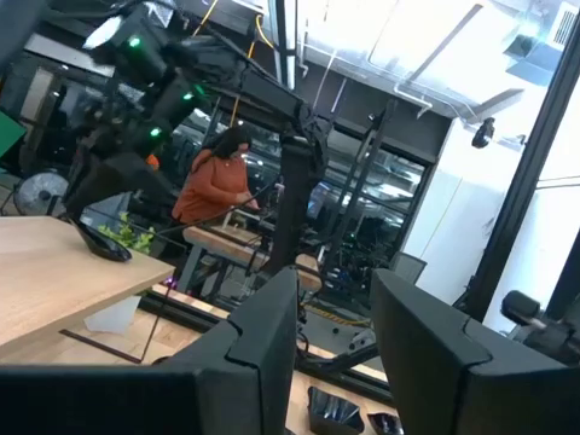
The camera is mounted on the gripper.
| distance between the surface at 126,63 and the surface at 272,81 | 22.8 cm |
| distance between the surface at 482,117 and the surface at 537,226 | 131.8 cm |
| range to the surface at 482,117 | 413.9 cm |
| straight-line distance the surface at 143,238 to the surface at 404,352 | 59.8 cm |
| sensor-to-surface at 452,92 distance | 417.0 cm |
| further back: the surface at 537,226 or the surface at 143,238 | the surface at 537,226 |
